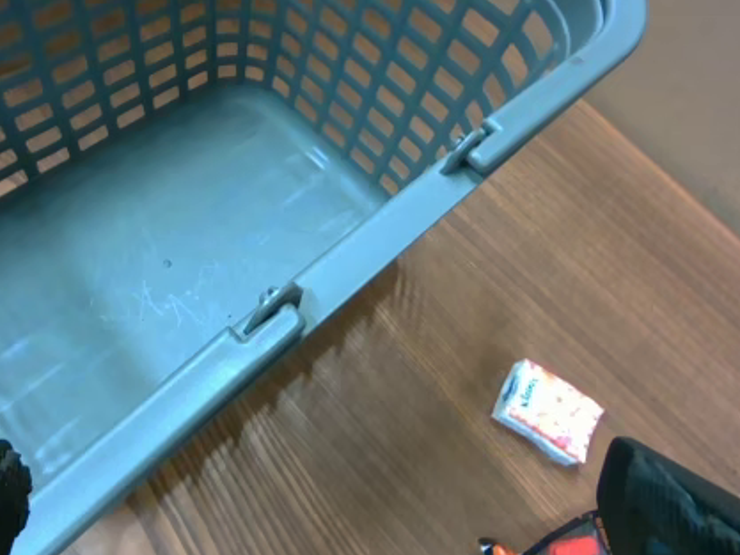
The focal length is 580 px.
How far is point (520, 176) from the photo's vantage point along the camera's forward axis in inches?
23.57

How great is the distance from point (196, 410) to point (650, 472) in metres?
0.11

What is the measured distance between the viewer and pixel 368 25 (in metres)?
0.41

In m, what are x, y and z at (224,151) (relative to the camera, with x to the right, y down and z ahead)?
(-0.127, -0.109, 0.487)

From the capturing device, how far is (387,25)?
0.40m

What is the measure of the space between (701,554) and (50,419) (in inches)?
15.49

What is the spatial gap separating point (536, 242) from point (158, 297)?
35.1cm

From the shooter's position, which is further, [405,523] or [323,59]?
[323,59]

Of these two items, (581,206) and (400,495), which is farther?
(581,206)

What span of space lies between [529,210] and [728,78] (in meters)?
0.22

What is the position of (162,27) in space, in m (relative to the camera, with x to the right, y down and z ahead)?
(-0.158, -0.190, 0.417)

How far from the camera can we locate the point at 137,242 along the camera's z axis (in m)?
0.43

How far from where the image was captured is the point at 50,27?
0.34 meters

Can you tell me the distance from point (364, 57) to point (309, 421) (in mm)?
277

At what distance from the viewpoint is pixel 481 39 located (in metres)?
0.35

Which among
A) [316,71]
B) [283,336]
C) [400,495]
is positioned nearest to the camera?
[283,336]

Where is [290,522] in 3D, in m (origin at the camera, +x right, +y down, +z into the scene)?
(-0.057, 0.172, 0.402)

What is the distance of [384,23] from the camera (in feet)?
1.30

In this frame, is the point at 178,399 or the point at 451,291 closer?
the point at 178,399

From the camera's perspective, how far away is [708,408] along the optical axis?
52.8cm

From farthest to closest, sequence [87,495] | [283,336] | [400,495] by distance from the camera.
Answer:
[400,495] → [283,336] → [87,495]

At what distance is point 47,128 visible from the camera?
0.40 metres

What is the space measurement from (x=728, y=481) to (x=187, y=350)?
1.477 ft
